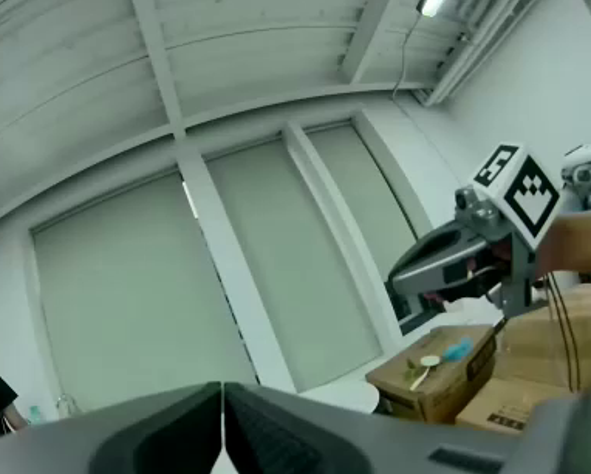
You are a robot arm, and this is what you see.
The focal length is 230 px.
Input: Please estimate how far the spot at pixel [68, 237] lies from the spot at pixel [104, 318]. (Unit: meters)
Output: 0.84 m
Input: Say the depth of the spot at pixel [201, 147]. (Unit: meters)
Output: 1.88 m
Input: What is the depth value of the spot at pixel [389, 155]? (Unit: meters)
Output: 2.38 m
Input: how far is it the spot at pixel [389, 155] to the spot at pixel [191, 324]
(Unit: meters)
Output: 2.40 m
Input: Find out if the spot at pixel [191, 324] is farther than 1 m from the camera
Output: Yes
